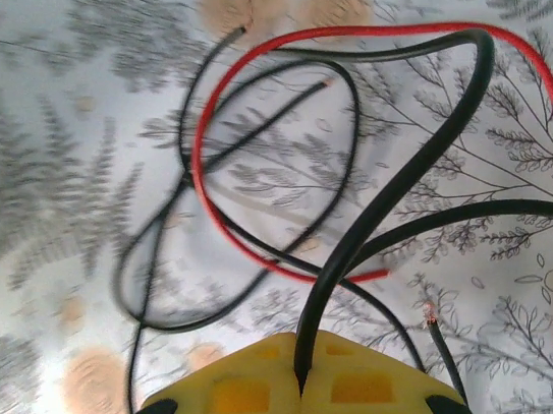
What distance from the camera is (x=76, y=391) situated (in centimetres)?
19.4

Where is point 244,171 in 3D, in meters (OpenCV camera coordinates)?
(-0.014, -0.016, 0.175)

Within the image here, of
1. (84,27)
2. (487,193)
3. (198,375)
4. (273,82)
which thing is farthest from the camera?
(84,27)

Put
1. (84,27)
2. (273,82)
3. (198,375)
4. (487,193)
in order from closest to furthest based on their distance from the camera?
(198,375)
(487,193)
(273,82)
(84,27)

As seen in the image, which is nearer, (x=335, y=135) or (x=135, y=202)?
(x=335, y=135)

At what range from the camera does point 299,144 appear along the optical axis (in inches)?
6.63

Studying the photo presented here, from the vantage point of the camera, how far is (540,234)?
0.468 ft

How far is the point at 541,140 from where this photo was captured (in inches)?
5.65

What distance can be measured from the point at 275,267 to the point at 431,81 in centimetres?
9.8

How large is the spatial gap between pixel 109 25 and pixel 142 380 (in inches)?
6.69

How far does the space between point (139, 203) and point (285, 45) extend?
0.321ft

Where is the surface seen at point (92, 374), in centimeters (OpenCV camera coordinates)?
(-8.7, 8.0, 19.2)

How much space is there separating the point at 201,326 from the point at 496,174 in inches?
5.41

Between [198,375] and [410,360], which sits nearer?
[198,375]

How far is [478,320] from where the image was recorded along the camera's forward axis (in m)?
0.148

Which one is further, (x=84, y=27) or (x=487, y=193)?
(x=84, y=27)

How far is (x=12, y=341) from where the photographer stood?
205 mm

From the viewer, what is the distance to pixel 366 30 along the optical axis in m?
0.161

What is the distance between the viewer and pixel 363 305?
160mm

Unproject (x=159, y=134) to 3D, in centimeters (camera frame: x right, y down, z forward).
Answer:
(-5.4, -3.4, 18.6)

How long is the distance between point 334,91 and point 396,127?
0.099ft

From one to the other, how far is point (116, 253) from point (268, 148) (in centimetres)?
8.8

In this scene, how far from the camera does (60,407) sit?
0.644 feet
